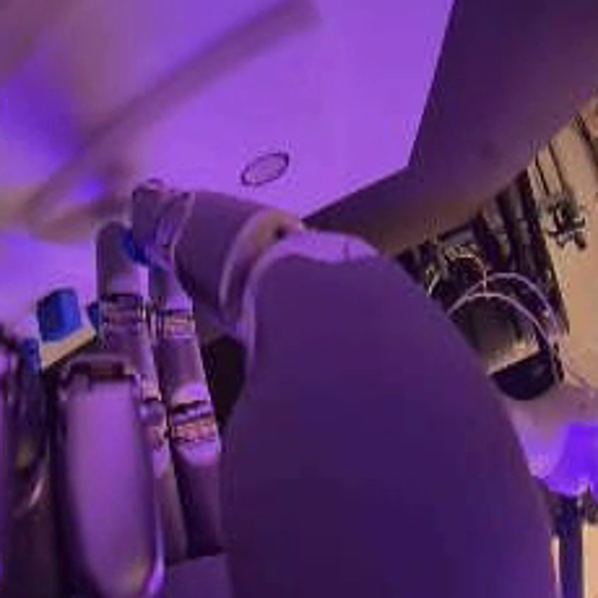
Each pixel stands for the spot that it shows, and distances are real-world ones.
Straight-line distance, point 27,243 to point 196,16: 96mm.
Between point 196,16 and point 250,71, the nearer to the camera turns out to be point 196,16.
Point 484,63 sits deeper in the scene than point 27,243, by 43mm.
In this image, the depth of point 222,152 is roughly 123mm.
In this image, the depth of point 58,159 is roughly 88mm.
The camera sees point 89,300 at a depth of 178mm.
